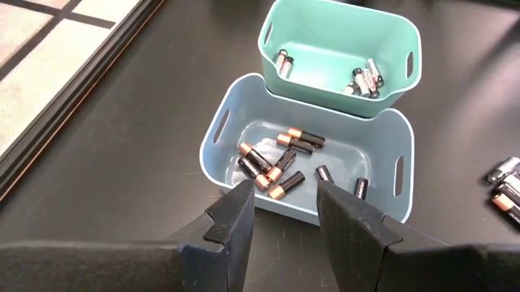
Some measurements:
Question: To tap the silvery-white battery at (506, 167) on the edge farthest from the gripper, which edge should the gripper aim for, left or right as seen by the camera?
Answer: right

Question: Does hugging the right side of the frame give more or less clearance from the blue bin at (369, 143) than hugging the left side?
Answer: less

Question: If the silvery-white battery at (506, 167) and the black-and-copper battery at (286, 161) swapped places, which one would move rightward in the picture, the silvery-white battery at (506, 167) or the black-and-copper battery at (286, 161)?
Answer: the black-and-copper battery

